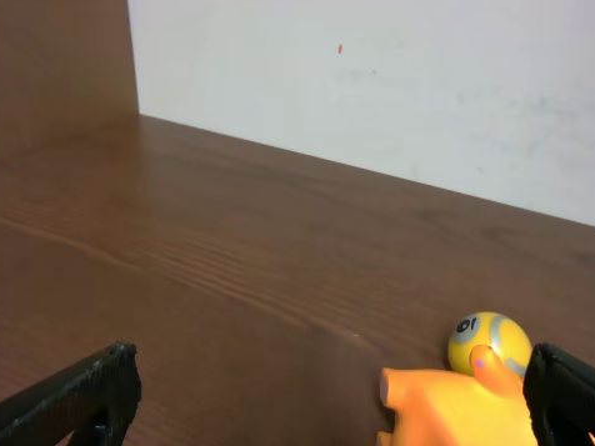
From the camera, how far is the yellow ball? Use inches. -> 11.0in
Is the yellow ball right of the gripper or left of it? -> Right
